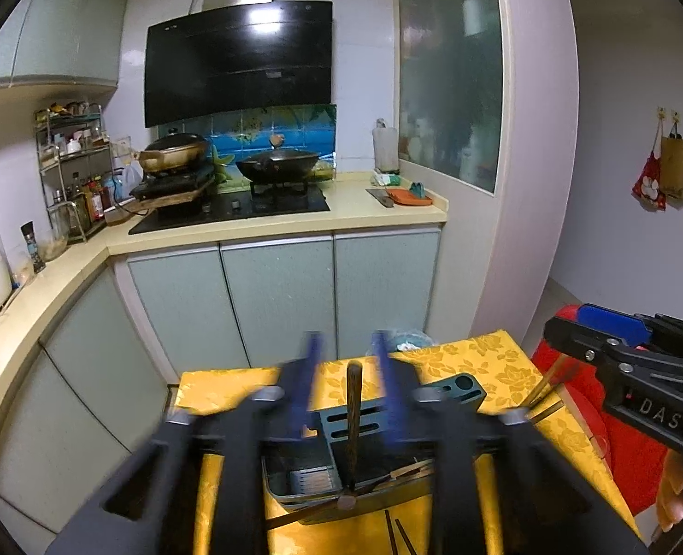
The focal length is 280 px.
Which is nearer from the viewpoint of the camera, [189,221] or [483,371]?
[483,371]

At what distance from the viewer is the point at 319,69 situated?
0.939m

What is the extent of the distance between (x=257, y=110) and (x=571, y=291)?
2328 millimetres

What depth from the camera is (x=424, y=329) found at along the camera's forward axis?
3.818 ft

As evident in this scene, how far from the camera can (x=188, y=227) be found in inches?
32.07

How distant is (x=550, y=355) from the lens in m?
0.676

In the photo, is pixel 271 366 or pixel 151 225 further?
pixel 271 366

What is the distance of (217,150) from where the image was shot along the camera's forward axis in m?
1.137

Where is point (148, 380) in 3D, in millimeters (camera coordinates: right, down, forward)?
(-800, 429, 914)

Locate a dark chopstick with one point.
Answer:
(352,426)

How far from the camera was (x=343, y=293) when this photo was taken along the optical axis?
0.991 m

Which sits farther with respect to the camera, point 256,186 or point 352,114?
point 352,114

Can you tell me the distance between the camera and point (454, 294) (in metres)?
0.915

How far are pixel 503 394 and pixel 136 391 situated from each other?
1.155 meters

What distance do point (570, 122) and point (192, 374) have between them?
113.7 cm

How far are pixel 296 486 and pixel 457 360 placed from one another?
35.5 cm

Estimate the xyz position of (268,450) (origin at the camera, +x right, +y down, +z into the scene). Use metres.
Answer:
(-0.020, 0.046, 0.064)

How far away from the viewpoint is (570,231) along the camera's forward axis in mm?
1535
